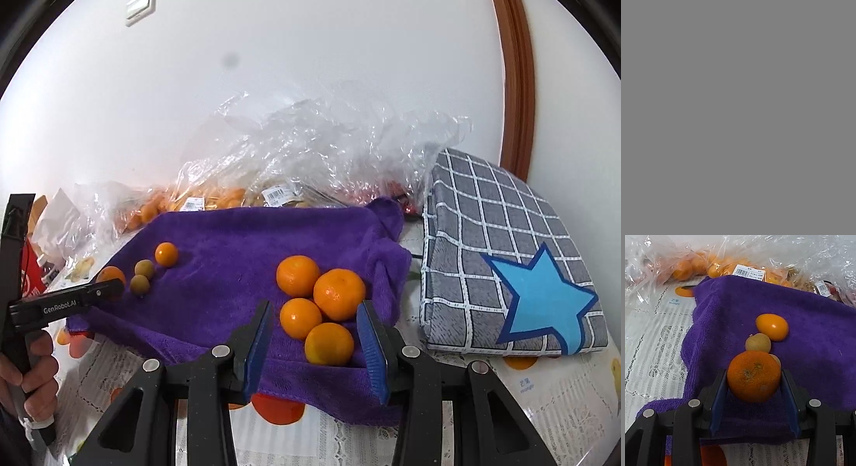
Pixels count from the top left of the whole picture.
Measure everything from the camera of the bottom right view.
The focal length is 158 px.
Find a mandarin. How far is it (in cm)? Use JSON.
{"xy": [754, 376], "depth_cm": 10.5}
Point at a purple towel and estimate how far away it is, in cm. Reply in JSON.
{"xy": [820, 320], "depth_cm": 26.0}
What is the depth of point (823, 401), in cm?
14.9
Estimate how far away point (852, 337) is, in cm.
24.8
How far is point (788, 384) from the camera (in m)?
0.099
